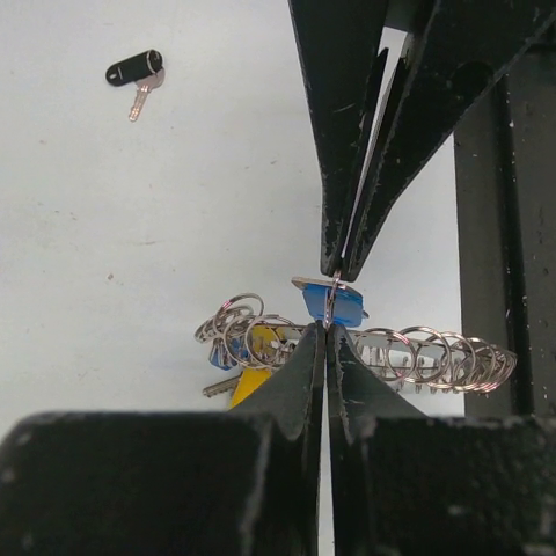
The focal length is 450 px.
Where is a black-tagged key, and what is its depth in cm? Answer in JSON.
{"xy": [145, 64], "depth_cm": 36.4}
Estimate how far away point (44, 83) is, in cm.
37.2
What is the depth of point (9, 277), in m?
0.328
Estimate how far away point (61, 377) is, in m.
0.306
